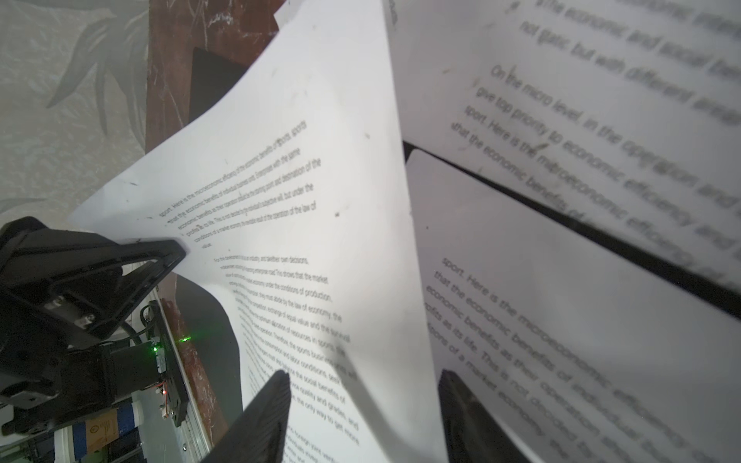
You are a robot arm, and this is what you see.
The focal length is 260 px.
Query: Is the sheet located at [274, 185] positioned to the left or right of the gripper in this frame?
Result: left
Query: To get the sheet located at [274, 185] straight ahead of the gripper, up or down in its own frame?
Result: up
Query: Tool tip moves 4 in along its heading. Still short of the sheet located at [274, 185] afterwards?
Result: no
